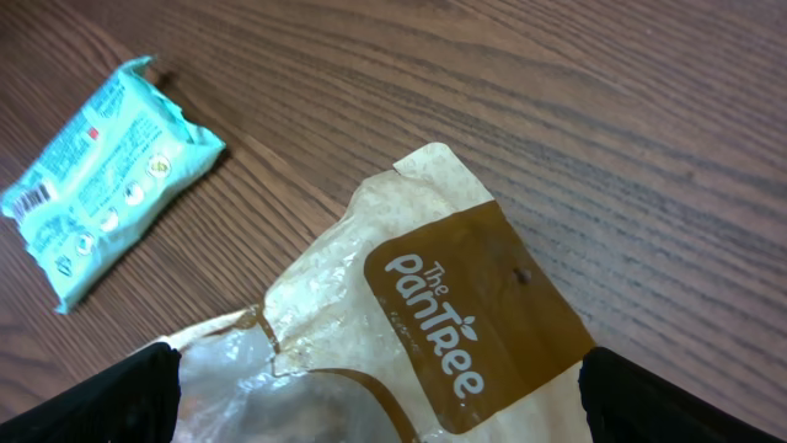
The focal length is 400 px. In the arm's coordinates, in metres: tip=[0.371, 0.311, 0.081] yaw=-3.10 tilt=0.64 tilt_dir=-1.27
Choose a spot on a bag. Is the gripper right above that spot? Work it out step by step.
Bag: pixel (455, 309)
Where the gripper would land: (409, 347)
Error right in the picture ~ 0.015 m
Error up in the picture ~ 0.012 m
Picture right, in the arm's axes = (cos(yaw), sin(yaw)) = (cos(-3.10), sin(-3.10)) = (-0.999, -0.042)
Picture up, in the arm's axes = (-sin(yaw), cos(yaw)) = (0.042, -0.999)
Move = error right * picture right + error up * picture up = 0.015 * (-0.999, -0.042) + 0.012 * (0.042, -0.999) = (-0.014, -0.013) m
New position = tip + move = (0.371, 0.311) + (-0.014, -0.013) = (0.357, 0.298) m
Distance to move = sqrt((-0.014)**2 + (-0.013)**2) = 0.019 m
Lined up (within 0.02 m)? 0.019 < 0.02, so yes
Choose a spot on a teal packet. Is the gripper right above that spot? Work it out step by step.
Teal packet: pixel (105, 179)
Where the gripper would land: (409, 347)
Error right in the picture ~ -0.163 m
Error up in the picture ~ 0.073 m
Picture right, in the arm's axes = (cos(yaw), sin(yaw)) = (cos(-3.10), sin(-3.10)) = (-0.999, -0.042)
Picture up, in the arm's axes = (-sin(yaw), cos(yaw)) = (0.042, -0.999)
Move = error right * picture right + error up * picture up = -0.163 * (-0.999, -0.042) + 0.073 * (0.042, -0.999) = (0.166, -0.066) m
New position = tip + move = (0.371, 0.311) + (0.166, -0.066) = (0.537, 0.245) m
Distance to move = sqrt(0.166**2 + (-0.066)**2) = 0.179 m
Lined up (within 0.02 m)? 0.179 >= 0.02, so no
